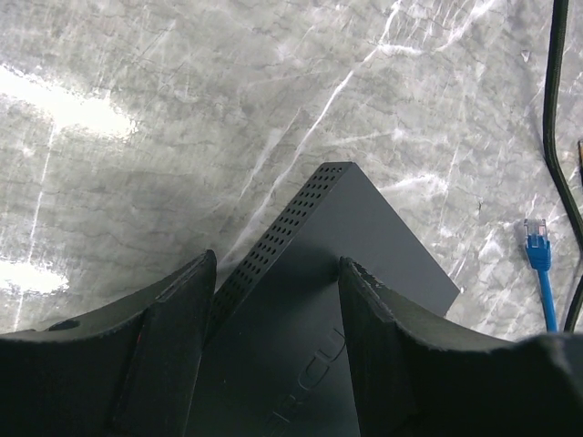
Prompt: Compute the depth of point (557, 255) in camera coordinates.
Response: That's 27.4 centimetres.

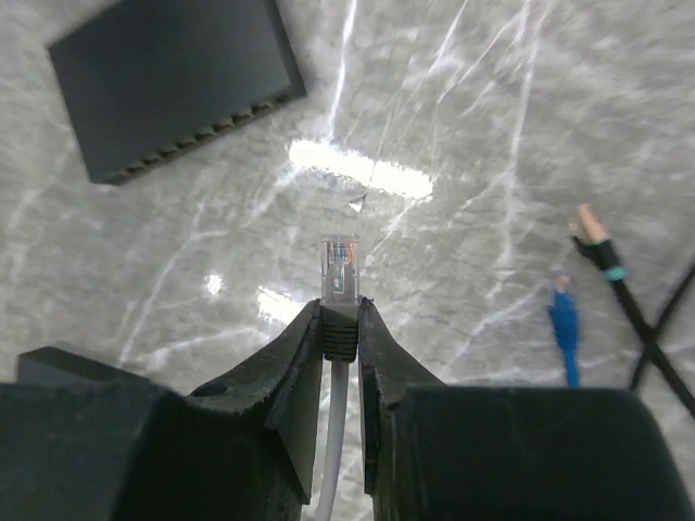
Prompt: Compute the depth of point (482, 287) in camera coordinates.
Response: That's 24.8 centimetres.

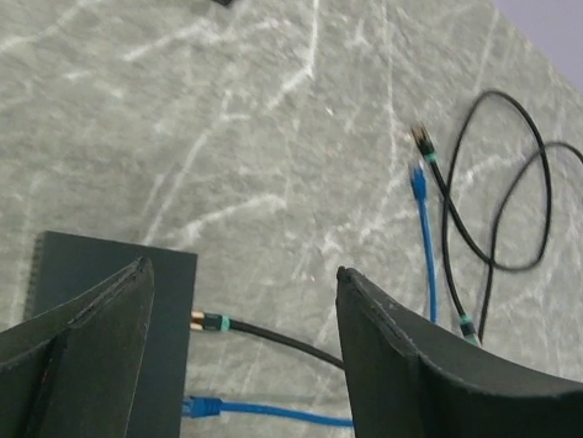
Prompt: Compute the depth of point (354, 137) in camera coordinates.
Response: That's 47.3 centimetres.

